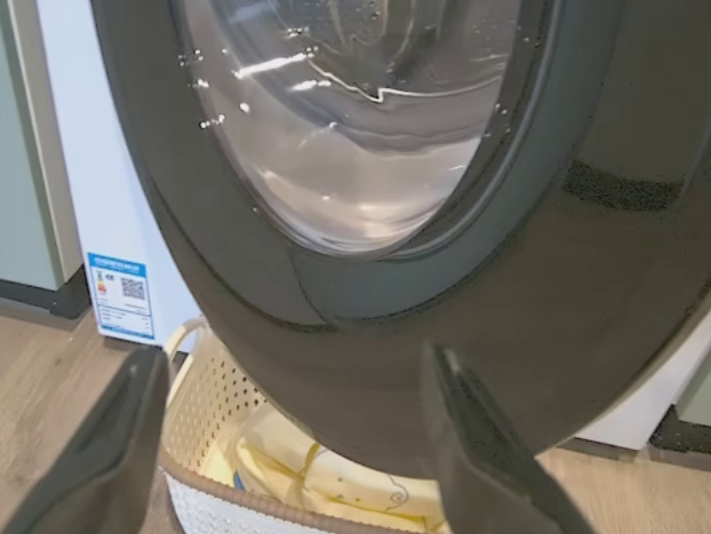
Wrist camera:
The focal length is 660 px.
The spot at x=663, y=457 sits 0.726m from the camera.
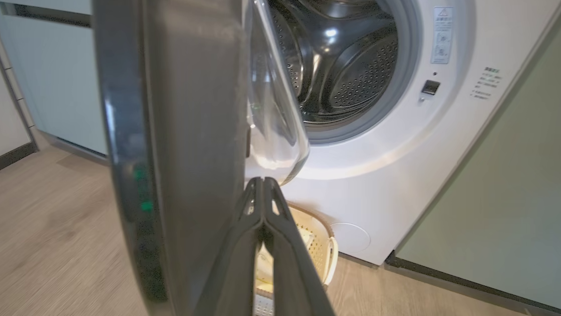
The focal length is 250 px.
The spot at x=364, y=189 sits 0.543m from the camera.
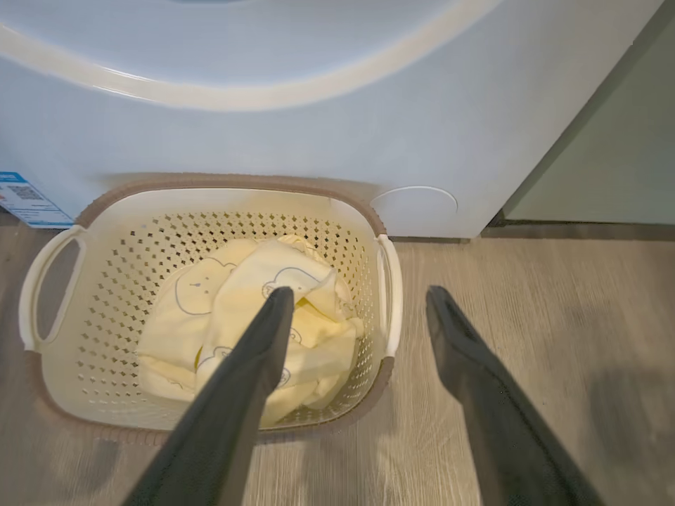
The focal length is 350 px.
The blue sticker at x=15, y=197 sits 0.398m from the camera.
